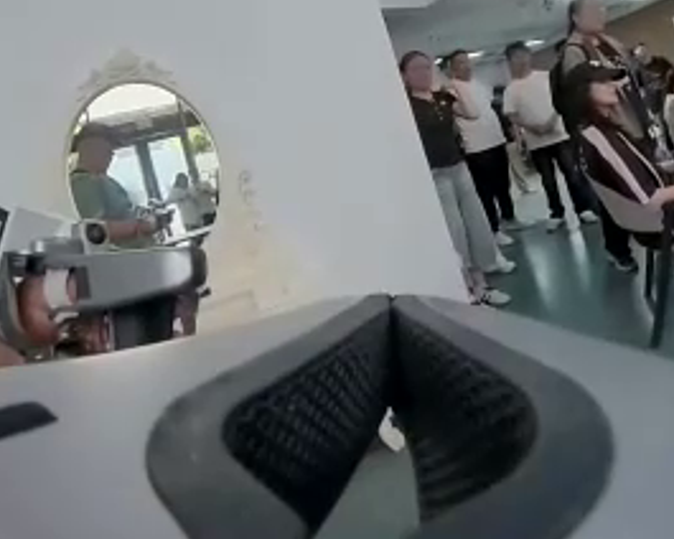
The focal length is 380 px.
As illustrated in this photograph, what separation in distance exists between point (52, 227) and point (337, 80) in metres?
1.27

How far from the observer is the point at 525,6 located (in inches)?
157.38

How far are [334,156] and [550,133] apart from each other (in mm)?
2129

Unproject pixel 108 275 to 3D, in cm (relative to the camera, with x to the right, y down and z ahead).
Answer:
(-12.0, 1.0, 20.1)

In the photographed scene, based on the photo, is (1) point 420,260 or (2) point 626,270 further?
(2) point 626,270

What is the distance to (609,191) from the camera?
1.27 m

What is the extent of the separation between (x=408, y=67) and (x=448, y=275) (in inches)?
45.19

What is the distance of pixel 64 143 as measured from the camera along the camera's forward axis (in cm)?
98.8

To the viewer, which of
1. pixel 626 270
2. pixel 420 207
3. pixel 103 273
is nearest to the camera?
pixel 103 273

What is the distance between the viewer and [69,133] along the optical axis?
98.8 centimetres

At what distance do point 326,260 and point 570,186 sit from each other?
2446 millimetres

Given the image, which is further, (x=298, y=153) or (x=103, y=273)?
(x=298, y=153)

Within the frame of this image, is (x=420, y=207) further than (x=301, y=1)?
Yes

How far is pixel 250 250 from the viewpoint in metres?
1.25

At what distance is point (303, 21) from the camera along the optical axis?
1.23 m

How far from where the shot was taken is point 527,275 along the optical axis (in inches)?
97.90

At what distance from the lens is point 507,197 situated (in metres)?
3.18

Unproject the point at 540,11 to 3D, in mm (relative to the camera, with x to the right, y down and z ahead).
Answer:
(3065, -3636, 4301)

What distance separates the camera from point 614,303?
1769 mm

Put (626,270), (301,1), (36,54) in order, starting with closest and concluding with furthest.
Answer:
(36,54) → (301,1) → (626,270)

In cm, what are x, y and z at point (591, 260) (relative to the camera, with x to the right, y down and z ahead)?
(164.3, 4.8, 229.3)

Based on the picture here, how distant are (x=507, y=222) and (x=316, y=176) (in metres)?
2.63

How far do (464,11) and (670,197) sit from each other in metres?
3.81
